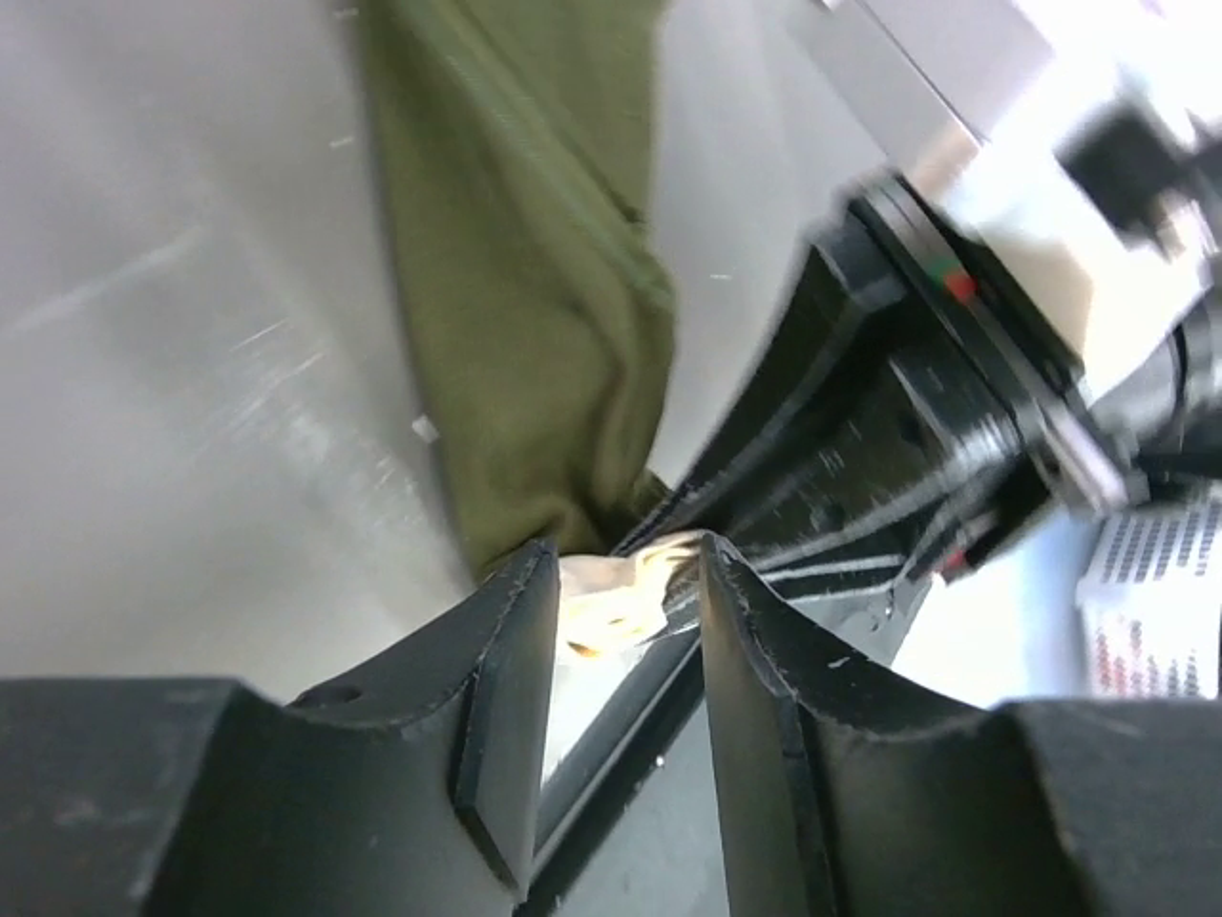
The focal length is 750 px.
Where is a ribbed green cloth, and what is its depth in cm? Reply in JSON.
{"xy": [510, 104], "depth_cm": 19.0}
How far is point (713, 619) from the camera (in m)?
0.11
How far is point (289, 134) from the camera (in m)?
0.17
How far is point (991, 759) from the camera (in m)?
0.03
